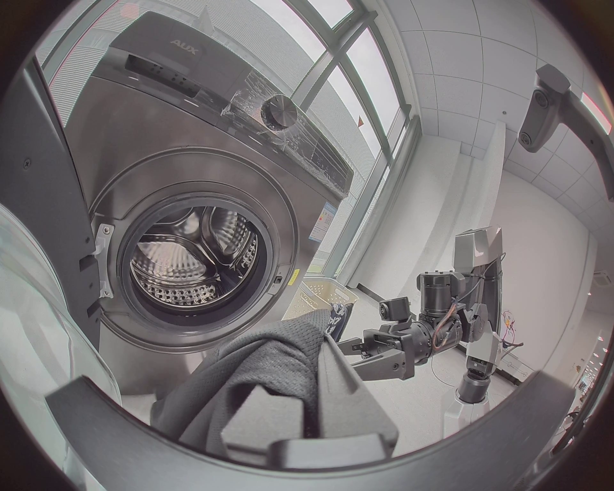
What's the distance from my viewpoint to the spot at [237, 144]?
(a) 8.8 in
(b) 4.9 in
a
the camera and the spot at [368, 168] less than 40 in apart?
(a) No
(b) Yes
a
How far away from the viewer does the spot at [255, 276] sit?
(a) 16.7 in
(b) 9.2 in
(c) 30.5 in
a
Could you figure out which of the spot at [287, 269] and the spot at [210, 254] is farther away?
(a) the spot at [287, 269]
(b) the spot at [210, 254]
b
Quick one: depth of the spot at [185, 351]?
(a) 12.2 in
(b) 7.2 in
a
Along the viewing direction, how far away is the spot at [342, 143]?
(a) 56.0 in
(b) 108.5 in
a
